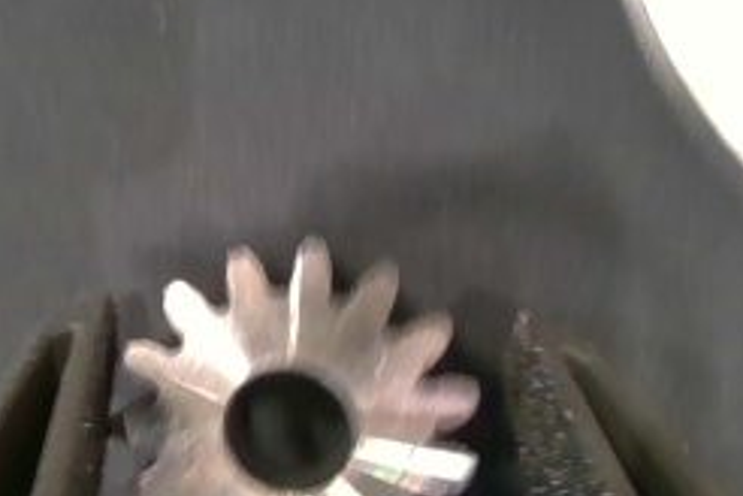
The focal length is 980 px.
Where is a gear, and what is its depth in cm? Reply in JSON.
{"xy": [300, 415], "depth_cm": 12.2}
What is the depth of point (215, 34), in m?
0.13
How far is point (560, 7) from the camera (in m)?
0.13
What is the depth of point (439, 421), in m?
0.12
